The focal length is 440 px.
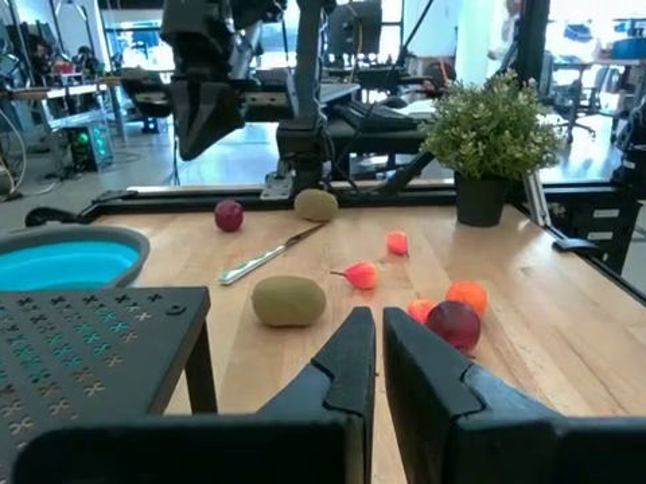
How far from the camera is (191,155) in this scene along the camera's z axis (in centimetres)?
41.6

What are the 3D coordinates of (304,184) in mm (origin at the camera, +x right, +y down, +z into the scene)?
(-31, -99, 757)

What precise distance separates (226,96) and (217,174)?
3328 mm

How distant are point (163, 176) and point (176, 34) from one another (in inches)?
150.14

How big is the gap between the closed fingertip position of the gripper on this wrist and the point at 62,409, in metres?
0.111

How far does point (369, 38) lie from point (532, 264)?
3.309m

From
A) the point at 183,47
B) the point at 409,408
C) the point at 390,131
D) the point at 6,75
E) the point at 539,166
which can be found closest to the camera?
the point at 409,408

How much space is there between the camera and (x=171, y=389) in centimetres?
16.3

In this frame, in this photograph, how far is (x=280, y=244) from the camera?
615 millimetres

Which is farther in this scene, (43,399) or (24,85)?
(24,85)

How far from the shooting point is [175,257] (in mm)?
587

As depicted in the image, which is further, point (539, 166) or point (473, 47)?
point (473, 47)

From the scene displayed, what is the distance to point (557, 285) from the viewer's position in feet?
1.580

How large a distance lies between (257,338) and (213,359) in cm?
4.6

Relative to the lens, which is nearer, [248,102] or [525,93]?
[248,102]

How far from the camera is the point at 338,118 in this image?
3.965ft

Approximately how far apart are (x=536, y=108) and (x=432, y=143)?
141 millimetres

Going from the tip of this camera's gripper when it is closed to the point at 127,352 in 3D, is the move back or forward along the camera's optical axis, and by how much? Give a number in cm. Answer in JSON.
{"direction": "forward", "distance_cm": 6.3}

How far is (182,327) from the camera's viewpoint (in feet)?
0.619

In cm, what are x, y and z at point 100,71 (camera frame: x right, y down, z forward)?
(-241.7, -184.7, 478.1)

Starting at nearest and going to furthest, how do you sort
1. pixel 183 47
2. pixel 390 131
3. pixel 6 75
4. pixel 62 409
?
pixel 62 409 → pixel 183 47 → pixel 390 131 → pixel 6 75

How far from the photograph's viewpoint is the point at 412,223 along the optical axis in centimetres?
67.6

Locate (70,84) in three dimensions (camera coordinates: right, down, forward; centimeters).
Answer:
(-253.9, -159.1, 443.6)

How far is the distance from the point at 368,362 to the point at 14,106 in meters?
5.195

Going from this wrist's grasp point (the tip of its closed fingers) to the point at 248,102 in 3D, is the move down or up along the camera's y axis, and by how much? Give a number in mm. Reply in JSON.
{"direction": "up", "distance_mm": 162}

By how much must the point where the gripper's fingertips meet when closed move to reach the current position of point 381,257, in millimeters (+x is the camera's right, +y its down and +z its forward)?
(63, 0, 459)

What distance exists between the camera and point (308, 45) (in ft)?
2.248
